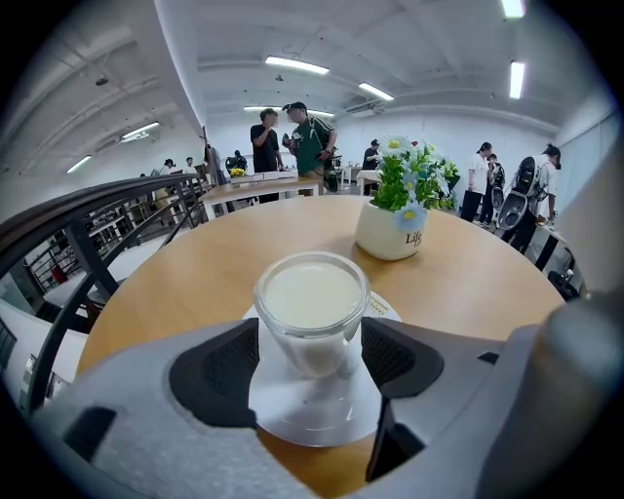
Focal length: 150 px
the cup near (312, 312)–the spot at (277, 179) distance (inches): 62.4
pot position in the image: (391, 228)
